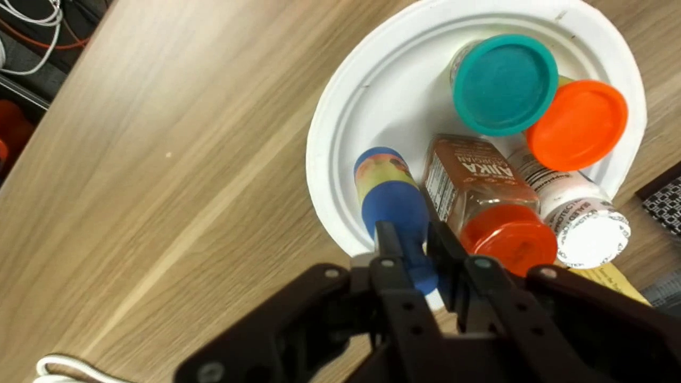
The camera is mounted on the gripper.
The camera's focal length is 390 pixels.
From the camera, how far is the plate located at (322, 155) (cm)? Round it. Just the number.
26

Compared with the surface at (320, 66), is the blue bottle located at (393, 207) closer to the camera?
yes

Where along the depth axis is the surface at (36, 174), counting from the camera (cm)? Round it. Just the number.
28

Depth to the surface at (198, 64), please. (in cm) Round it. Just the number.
24

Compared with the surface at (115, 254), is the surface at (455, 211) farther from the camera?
no

